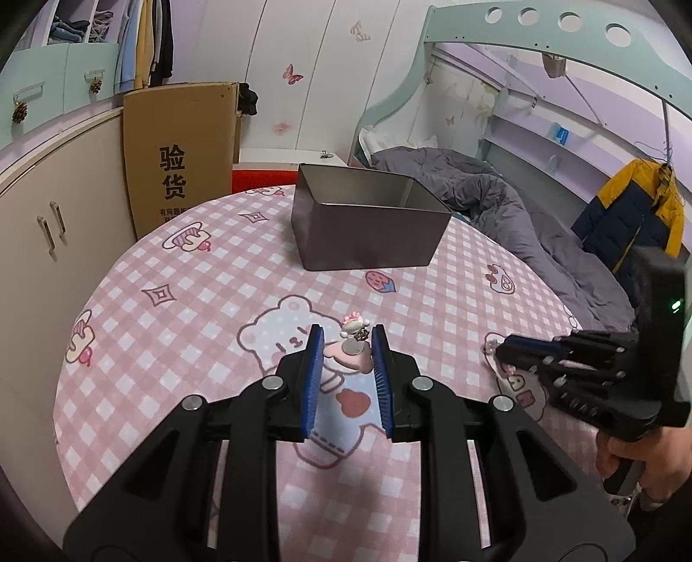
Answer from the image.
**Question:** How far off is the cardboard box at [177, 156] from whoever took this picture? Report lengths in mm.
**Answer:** Somewhere near 773 millimeters.

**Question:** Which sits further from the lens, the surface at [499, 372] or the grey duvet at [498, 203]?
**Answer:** I'd go with the grey duvet at [498, 203].

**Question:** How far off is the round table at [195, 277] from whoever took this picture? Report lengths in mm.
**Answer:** Depth: 198 millimeters.

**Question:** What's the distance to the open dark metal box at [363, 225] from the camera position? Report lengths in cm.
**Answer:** I'd estimate 22.3 centimeters.

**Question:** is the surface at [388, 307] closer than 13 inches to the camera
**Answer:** yes

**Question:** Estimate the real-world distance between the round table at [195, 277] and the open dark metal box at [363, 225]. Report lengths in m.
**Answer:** It comes to 0.150 meters.

